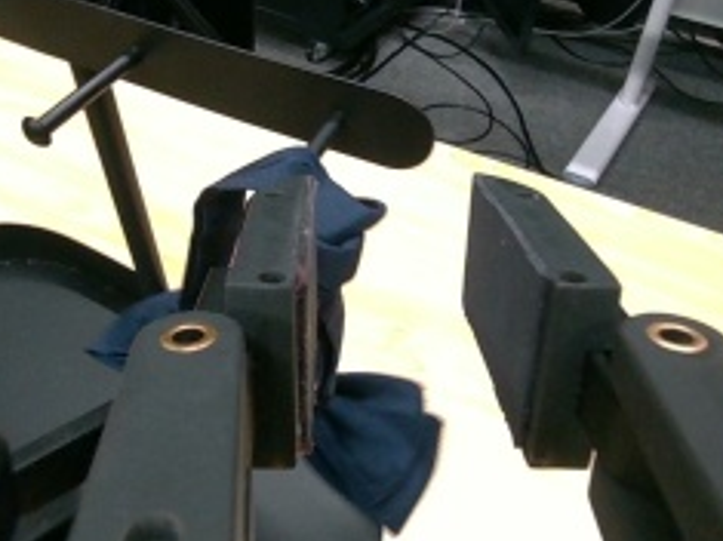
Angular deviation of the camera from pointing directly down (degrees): 42
